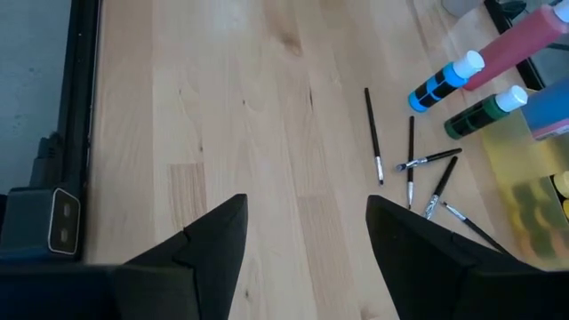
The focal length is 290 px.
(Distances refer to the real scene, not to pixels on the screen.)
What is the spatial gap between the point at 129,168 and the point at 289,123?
17.5 centimetres

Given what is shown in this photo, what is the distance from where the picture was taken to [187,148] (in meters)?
0.289

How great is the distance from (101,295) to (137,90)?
0.992 ft

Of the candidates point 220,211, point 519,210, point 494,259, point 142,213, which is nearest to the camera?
point 494,259

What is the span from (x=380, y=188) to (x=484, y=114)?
0.579 ft

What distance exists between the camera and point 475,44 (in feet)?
1.808

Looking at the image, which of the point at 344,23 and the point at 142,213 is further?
the point at 344,23

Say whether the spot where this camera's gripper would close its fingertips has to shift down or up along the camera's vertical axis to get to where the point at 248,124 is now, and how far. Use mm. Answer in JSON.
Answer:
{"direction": "up", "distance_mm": 57}

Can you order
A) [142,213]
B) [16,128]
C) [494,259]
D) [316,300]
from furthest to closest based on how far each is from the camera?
[16,128]
[316,300]
[142,213]
[494,259]

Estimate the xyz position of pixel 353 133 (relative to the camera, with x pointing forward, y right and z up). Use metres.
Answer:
(0.368, 0.089, 0.031)

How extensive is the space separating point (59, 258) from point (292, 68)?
30.6 cm

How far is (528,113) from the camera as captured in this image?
0.409 meters

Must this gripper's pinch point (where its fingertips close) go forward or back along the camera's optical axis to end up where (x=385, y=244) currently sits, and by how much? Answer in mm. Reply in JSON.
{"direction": "back", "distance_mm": 19}

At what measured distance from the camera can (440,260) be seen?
64 millimetres

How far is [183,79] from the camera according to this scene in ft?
1.037

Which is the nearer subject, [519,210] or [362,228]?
[362,228]

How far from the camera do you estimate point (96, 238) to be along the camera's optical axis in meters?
0.237

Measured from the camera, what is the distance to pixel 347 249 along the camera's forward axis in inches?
12.09

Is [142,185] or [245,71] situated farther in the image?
[245,71]

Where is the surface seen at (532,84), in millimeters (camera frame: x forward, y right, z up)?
(553, 480, 143)

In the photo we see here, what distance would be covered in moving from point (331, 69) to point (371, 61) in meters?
0.077

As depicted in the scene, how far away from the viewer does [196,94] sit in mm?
315

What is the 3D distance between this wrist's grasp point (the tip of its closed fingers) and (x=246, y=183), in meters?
0.194

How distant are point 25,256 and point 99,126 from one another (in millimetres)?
132

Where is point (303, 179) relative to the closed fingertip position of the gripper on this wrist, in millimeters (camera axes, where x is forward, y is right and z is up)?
(211, 12, -5)

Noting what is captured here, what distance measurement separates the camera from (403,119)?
0.408 m

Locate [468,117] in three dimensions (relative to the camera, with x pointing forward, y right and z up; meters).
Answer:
(0.396, 0.256, 0.056)
